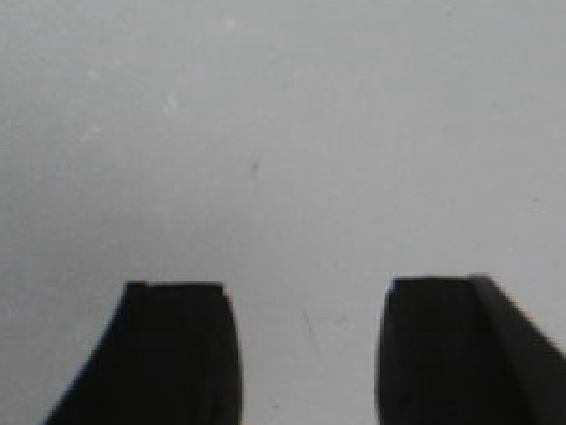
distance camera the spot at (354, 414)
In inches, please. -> 12.4 inches
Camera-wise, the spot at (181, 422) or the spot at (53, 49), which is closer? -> the spot at (181, 422)
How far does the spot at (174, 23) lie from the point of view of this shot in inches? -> 13.4 inches
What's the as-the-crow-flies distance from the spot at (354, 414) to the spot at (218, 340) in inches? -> 8.9 inches
